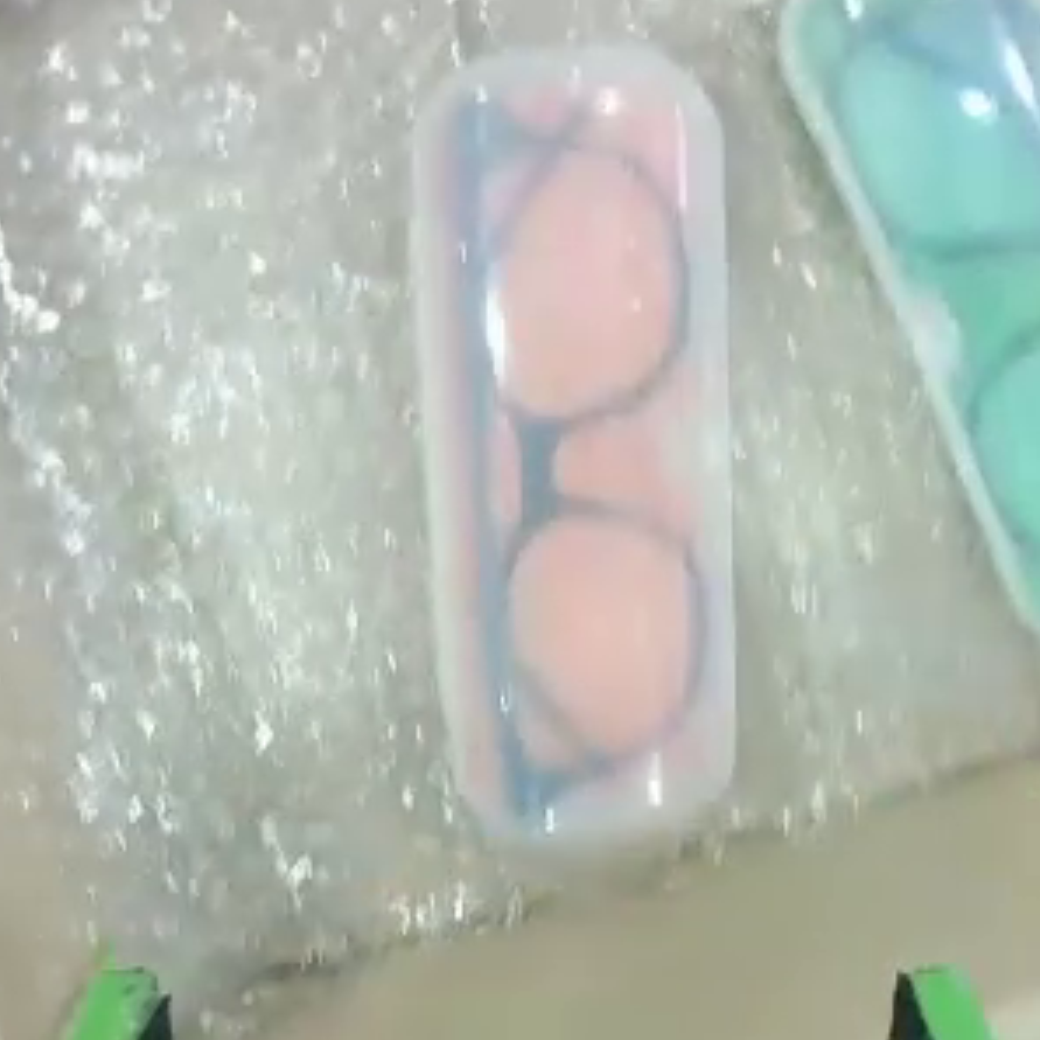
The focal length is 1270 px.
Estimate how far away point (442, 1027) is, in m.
0.269
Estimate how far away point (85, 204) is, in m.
0.244
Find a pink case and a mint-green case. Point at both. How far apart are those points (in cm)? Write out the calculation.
Pink case: pixel (576, 449), depth ≈ 27.0 cm
Mint-green case: pixel (1024, 288), depth ≈ 24.3 cm
Offset across the image ≈ 9.8 cm
Depth offset = 27.0 − 24.3 = 2.7 cm
Total distance = √(offset across the image² + depth offset²) = √(9.8² + 2.7²) = 10.2 cm
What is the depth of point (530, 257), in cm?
25.6
